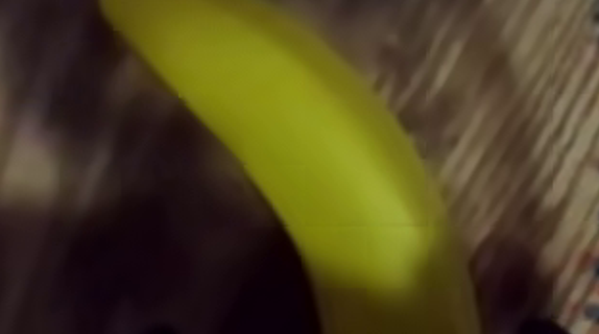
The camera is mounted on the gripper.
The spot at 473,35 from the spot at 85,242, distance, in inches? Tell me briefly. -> Taking depth into account, the spot at 473,35 and the spot at 85,242 are 4.2 in apart.
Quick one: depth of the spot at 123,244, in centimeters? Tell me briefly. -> Relative to the camera, the spot at 123,244 sits at a depth of 17.8 cm.
